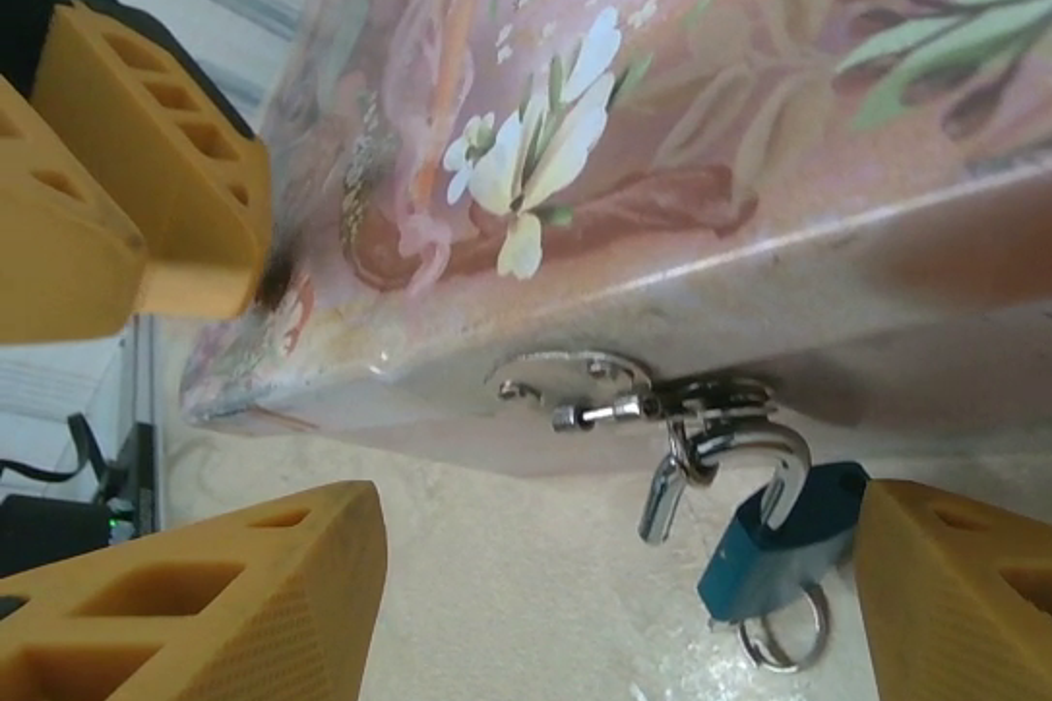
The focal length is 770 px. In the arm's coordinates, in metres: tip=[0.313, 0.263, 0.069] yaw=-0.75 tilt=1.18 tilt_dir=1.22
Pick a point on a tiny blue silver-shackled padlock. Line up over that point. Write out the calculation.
Tiny blue silver-shackled padlock: pixel (785, 541)
Spot straight below the gripper: (754, 546)
Offset right in the picture ~ 0.002 m
Offset up in the picture ~ 0.001 m
Picture right, in the arm's axes = (cos(yaw), sin(yaw)) = (cos(-0.75), sin(-0.75)) = (0.732, -0.682)
Picture up, in the arm's axes = (-sin(yaw), cos(yaw)) = (0.682, 0.732)
Move = offset right * picture right + offset up * picture up = 0.002 * (0.732, -0.682) + 0.001 * (0.682, 0.732) = (0.002, -0.001) m
Target = tip + move = (0.313, 0.263) + (0.002, -0.001) = (0.315, 0.262) m
Length of the move = sqrt(0.002**2 + (-0.001)**2) = 0.002 m
Lined up before the move (within 0.02 m)? 0.002 < 0.02, so yes
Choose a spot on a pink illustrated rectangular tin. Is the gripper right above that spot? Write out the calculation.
Pink illustrated rectangular tin: pixel (775, 33)
Spot straight below the gripper: (754, 546)
Offset right in the picture ~ 0.045 m
Offset up in the picture ~ 0.028 m
Picture right, in the arm's axes = (cos(yaw), sin(yaw)) = (cos(-0.75), sin(-0.75)) = (0.732, -0.682)
Picture up, in the arm's axes = (-sin(yaw), cos(yaw)) = (0.682, 0.732)
Move = offset right * picture right + offset up * picture up = 0.045 * (0.732, -0.682) + 0.028 * (0.682, 0.732) = (0.052, -0.010) m
Target = tip + move = (0.313, 0.263) + (0.052, -0.010) = (0.365, 0.253) m
Length of the move = sqrt(0.052**2 + (-0.010)**2) = 0.053 m
Lined up (within 0.02 m)? 0.053 >= 0.02, so no
